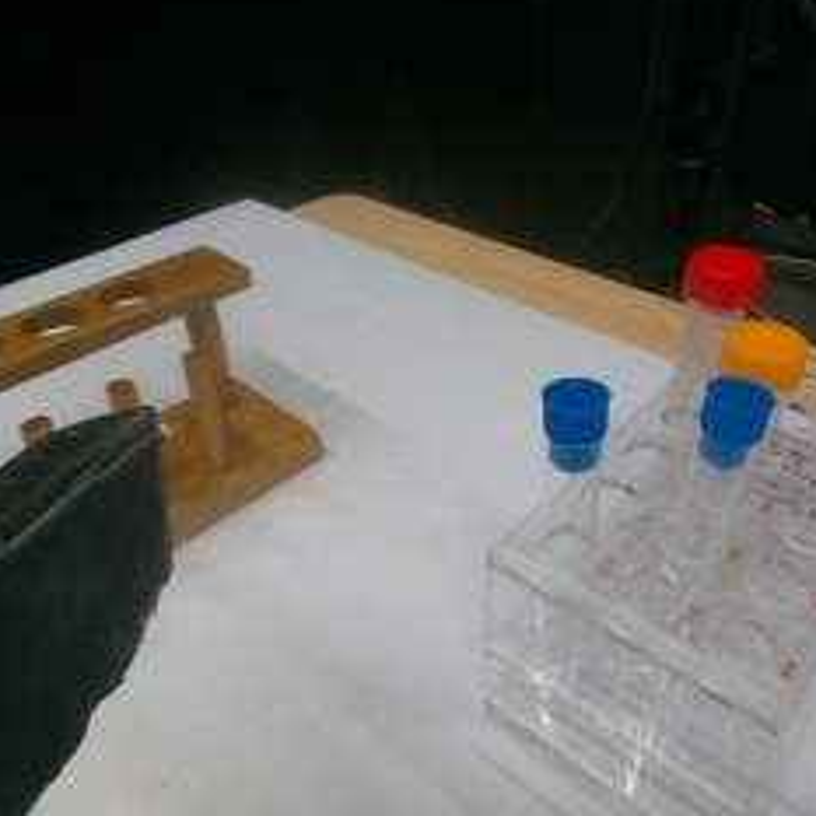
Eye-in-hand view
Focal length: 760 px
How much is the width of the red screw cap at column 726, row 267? approx. 2.1 cm
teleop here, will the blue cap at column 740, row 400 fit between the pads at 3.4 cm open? yes
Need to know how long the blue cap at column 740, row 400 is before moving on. approx. 2.2 cm
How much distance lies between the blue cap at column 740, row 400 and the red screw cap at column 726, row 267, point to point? approx. 5.1 cm
